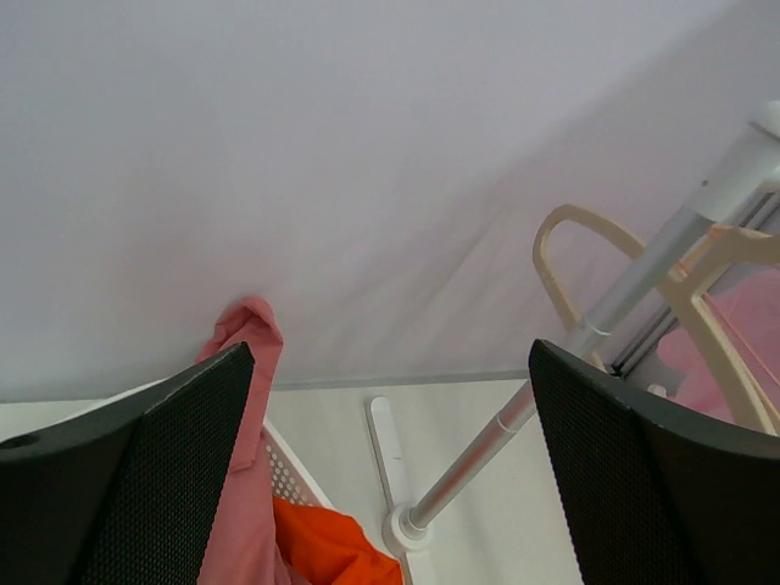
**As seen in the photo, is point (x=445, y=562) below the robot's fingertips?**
Yes.

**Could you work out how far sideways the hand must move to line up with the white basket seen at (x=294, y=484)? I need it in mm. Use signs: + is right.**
-107

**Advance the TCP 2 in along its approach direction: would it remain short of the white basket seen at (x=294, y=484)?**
Yes.

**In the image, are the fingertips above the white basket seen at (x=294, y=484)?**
Yes.

